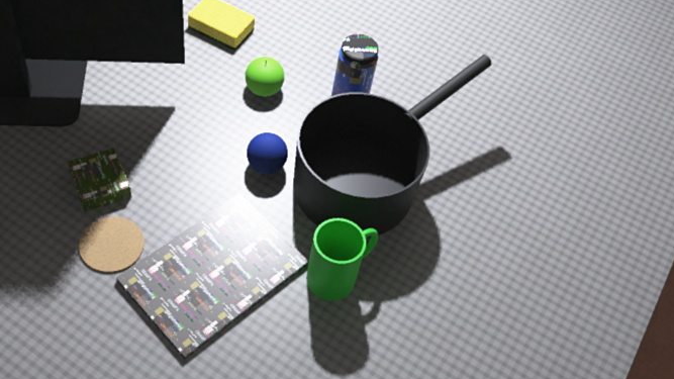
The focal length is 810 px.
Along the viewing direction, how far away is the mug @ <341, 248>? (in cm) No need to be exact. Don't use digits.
One hundred nineteen centimetres.
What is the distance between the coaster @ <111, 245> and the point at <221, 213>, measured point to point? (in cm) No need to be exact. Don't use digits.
Seventeen centimetres.
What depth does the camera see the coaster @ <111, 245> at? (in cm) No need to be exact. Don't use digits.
One hundred eighteen centimetres.
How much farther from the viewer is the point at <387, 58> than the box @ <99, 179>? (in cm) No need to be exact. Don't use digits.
Twenty-seven centimetres.
